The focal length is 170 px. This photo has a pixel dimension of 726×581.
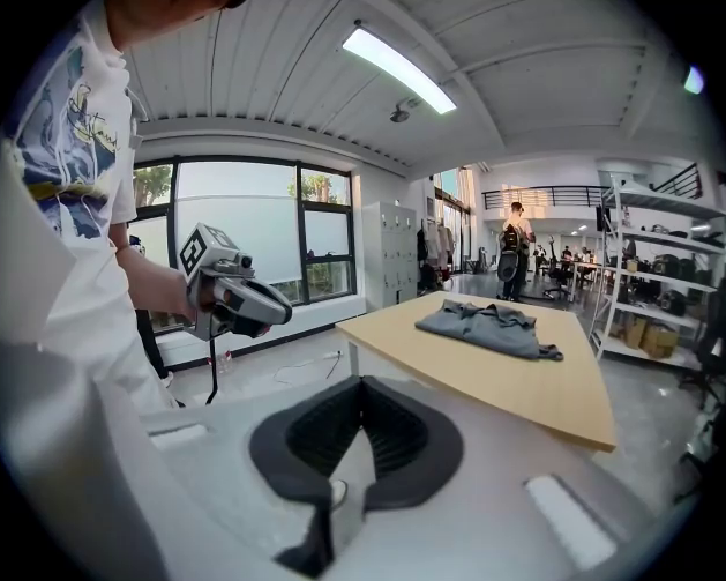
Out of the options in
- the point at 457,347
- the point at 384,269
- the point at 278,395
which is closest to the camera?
the point at 457,347

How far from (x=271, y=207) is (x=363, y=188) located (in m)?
1.458

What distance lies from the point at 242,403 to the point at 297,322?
4.123ft

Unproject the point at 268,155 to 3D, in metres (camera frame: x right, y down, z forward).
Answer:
(-1.291, -1.842, 1.838)

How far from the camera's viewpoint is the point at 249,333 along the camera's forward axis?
9.44 inches

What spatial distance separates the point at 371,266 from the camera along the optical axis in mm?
2691

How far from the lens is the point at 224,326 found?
8.75 inches

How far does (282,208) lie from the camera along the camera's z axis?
2.194 metres

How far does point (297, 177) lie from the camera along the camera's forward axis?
85.89 inches

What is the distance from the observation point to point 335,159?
2.261 meters

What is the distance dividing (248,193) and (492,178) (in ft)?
23.867

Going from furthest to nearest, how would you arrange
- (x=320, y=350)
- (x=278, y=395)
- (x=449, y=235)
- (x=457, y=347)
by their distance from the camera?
(x=449, y=235) > (x=320, y=350) > (x=278, y=395) > (x=457, y=347)

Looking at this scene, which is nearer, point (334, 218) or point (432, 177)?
point (334, 218)

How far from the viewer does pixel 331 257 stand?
277.3 centimetres

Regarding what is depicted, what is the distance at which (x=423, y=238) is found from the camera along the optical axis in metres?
3.406

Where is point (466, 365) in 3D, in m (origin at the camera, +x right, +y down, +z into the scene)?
(0.295, 0.214, 0.428)

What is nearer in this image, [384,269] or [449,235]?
[384,269]

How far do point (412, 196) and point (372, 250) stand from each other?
1.874 meters

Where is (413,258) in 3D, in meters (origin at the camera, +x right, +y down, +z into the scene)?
(0.888, -0.566, 2.942)

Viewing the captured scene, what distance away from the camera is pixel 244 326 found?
237 millimetres

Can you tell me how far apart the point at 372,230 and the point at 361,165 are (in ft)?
3.934

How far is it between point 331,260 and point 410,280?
1374 millimetres

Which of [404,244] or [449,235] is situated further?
[449,235]
